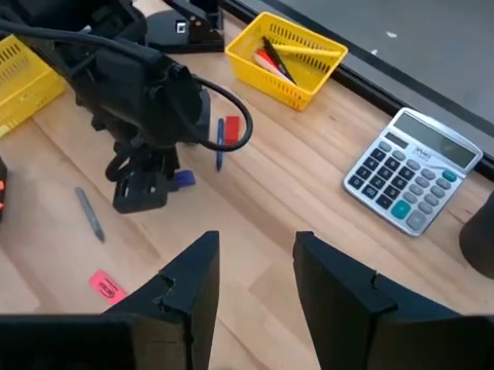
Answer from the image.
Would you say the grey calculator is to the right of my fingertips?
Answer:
yes
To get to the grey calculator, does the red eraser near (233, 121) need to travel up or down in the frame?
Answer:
down
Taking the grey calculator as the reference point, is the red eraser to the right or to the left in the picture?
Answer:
left
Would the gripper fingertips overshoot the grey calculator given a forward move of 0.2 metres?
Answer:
no
